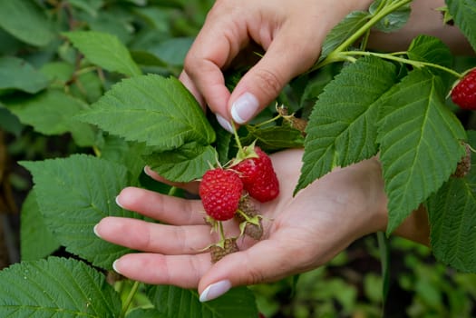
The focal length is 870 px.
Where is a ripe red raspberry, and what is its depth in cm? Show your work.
Pixel: (258, 176)
Edge pixels: (255, 146), (269, 200)
Span in pixels = √((269 - 255)² + (200 - 146)²) = 56 px
True span ≈ 2.7 cm
Distance = focal length × true span / span in pixels = 870 × 2.7 / 56 = 41.9 cm
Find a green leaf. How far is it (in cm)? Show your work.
Pixel: (417, 143)
Edge pixels: (390, 232), (424, 70)
Span in pixels = √((424 - 390)² + (232 - 70)²) = 166 px
True span ≈ 7.0 cm
Distance = focal length × true span / span in pixels = 870 × 7.0 / 166 = 36.7 cm
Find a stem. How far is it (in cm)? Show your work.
Pixel: (400, 61)
Edge pixels: (341, 52), (461, 74)
Span in pixels = √((461 - 341)² + (74 - 52)²) = 122 px
True span ≈ 5.6 cm
Distance = focal length × true span / span in pixels = 870 × 5.6 / 122 = 39.9 cm
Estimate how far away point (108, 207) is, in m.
0.440
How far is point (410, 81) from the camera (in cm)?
38.6
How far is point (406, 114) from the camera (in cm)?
37.7
